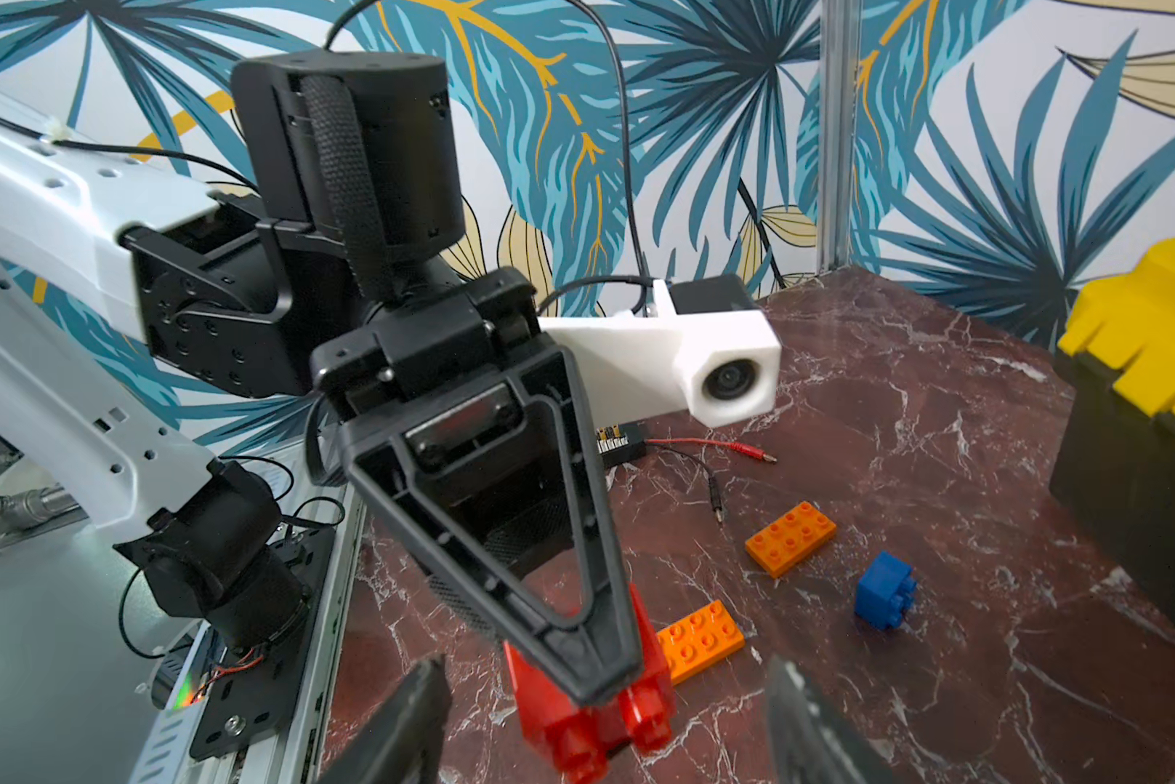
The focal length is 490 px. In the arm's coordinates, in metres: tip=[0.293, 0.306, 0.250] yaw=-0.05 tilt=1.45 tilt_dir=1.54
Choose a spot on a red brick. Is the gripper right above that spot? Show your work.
Red brick: pixel (592, 728)
Spot straight below the gripper: (604, 681)
Offset right in the image ≈ -0.007 m
Offset up in the image ≈ 0.006 m (measured parallel to the ground, though from here the point appears below the landing spot)
Image right, in the arm's axes = (cos(yaw), sin(yaw)) = (cos(-0.05), sin(-0.05)) = (0.999, -0.050)
Image up, in the arm's axes = (-sin(yaw), cos(yaw)) = (0.050, 0.999)
Move = offset right * image right + offset up * image up = -0.007 * (0.999, -0.050) + 0.006 * (0.050, 0.999) = (-0.007, 0.006) m
Goal = tip + move = (0.293, 0.306) + (-0.007, 0.006) = (0.286, 0.312) m
Distance to move = sqrt((-0.007)^2 + 0.006^2) = 0.009 m
Lined up (within 0.02 m)? 0.009 < 0.02, so yes
